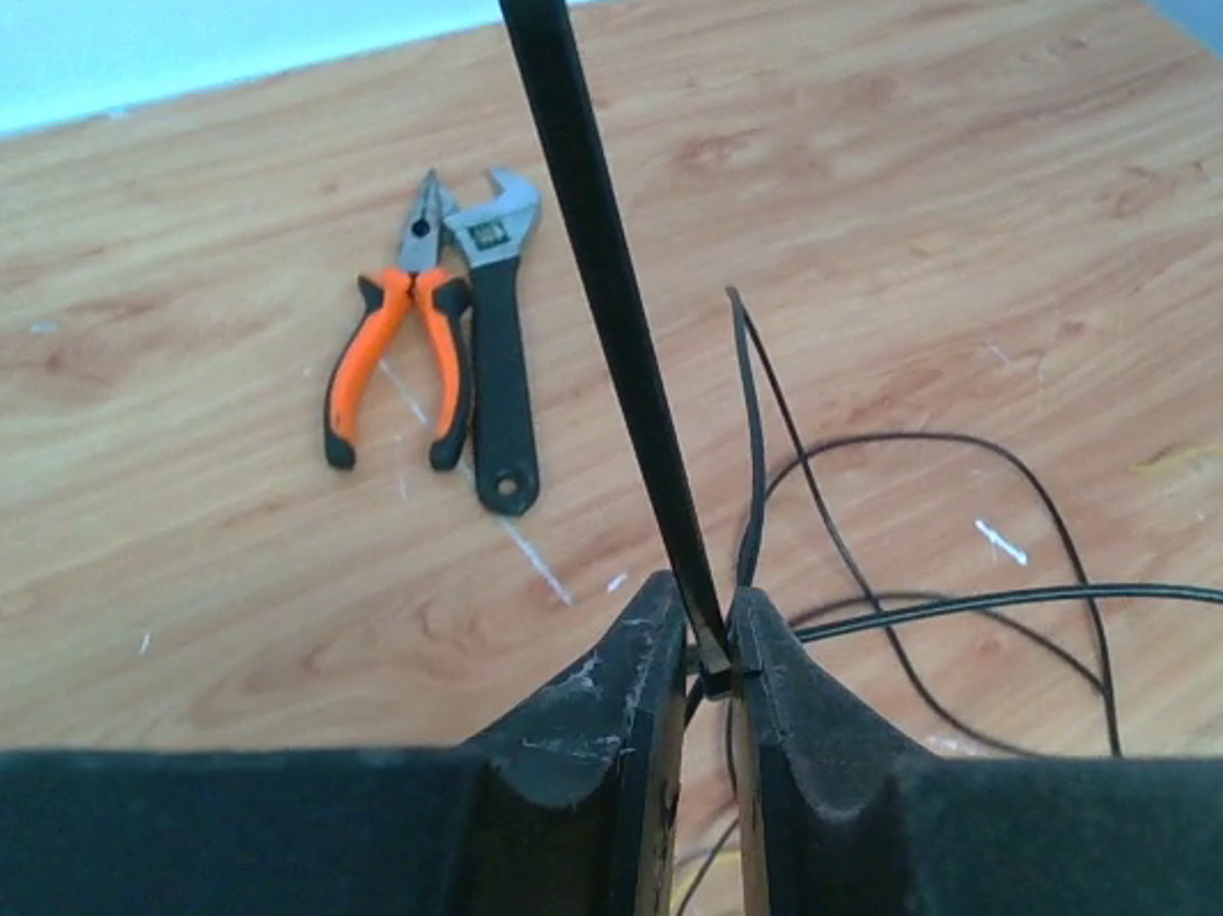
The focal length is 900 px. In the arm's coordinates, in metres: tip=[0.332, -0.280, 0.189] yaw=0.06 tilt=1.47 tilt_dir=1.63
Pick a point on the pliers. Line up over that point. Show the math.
Pliers: at (416, 283)
Where the gripper would land: (671, 842)
Gap right in the image ≈ -0.121 m
Gap up in the image ≈ 0.216 m
Image right, in the arm's axes = (cos(yaw), sin(yaw)) = (cos(0.06), sin(0.06)) = (0.998, 0.060)
Image up, in the arm's axes = (-sin(yaw), cos(yaw)) = (-0.060, 0.998)
Move = gap right × image right + gap up × image up = -0.121 × (0.998, 0.060) + 0.216 × (-0.060, 0.998) = (-0.134, 0.208) m
Goal = tip + move = (0.332, -0.280) + (-0.134, 0.208) = (0.198, -0.072) m
Length of the move = √((-0.134)² + 0.208²) = 0.247 m
Lined up before moving (within 0.02 m)? 0.247 ≥ 0.02, so no
